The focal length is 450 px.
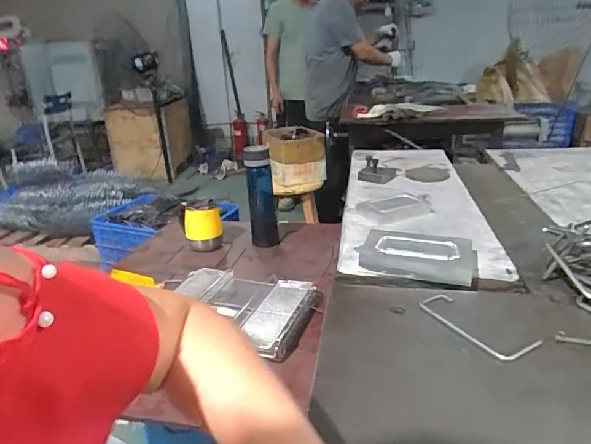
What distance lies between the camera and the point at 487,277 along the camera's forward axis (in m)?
0.584

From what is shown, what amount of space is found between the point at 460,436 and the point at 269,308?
25.48 inches

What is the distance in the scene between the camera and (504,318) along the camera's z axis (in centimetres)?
49.3

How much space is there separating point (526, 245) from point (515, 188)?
0.831 ft

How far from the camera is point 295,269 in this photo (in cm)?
113.8

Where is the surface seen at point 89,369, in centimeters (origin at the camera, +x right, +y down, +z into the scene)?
(-12.6, 9.0, 27.2)

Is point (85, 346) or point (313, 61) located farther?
point (313, 61)

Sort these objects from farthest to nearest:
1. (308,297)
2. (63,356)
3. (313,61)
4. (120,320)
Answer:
(313,61) > (308,297) > (120,320) > (63,356)

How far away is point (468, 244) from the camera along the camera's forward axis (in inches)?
24.33

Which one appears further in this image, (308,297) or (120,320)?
(308,297)

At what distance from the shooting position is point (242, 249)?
1350 millimetres

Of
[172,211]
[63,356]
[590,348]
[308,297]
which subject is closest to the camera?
[63,356]

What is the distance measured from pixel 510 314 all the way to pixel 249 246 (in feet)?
3.046

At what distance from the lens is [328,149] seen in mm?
2857

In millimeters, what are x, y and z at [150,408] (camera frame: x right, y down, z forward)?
(-239, 307, 733)

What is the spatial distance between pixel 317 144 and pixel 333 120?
62.5cm

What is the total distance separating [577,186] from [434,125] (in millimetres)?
853

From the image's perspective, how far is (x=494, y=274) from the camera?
58.4 cm

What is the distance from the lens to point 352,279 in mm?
592

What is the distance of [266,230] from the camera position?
4.324ft

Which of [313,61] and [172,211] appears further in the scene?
[313,61]

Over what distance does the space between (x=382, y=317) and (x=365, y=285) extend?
7.2 centimetres

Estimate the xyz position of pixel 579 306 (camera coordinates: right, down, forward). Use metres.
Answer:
(0.325, 0.096, 0.509)
